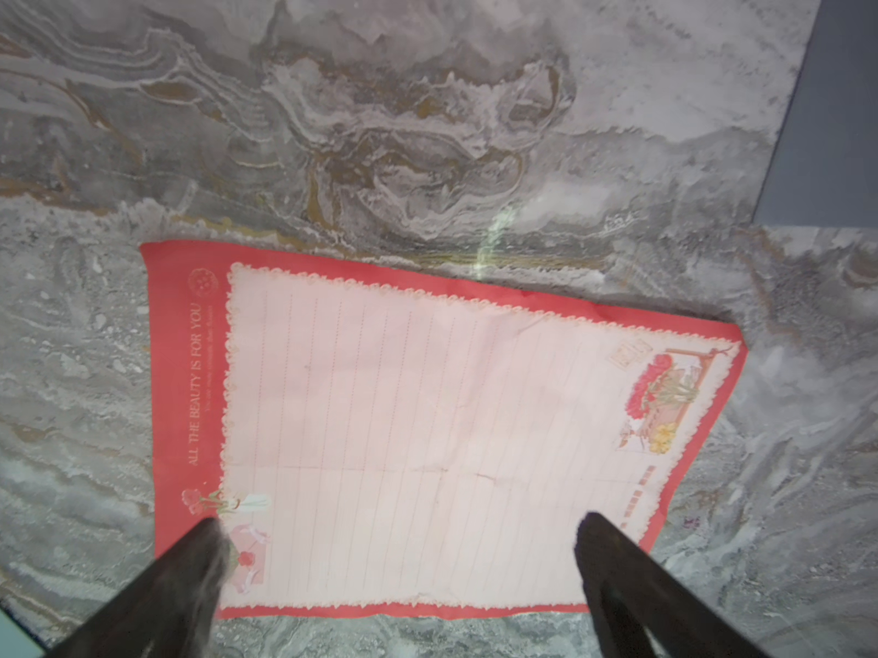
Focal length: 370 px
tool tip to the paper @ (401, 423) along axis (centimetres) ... 6.3
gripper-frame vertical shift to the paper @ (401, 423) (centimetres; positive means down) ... 2.2
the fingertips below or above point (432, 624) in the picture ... above
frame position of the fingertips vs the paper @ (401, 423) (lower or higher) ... lower
